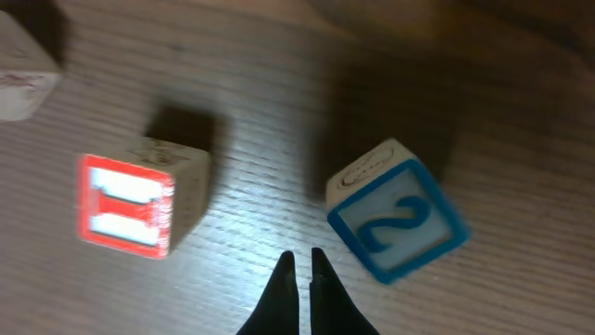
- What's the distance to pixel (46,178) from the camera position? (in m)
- 0.128 m
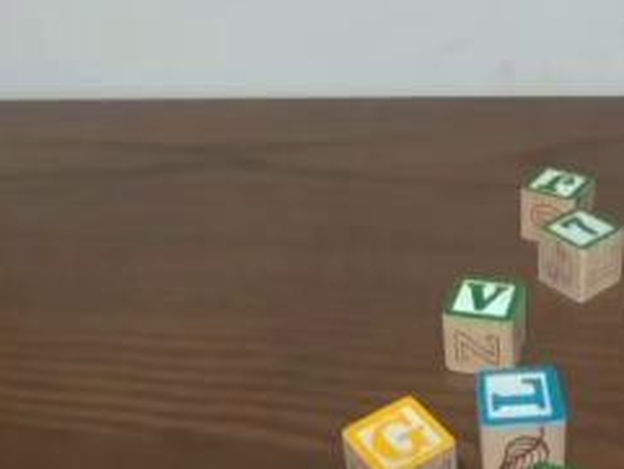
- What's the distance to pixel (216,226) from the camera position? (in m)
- 0.497 m
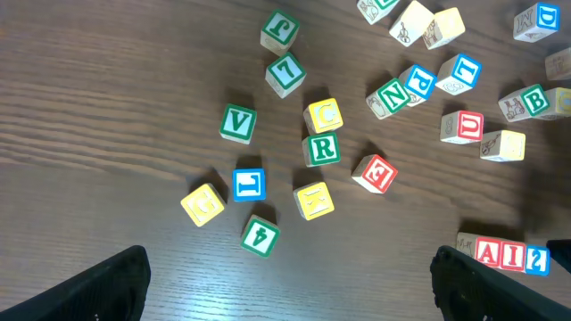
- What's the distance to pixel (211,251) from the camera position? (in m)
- 0.297 m
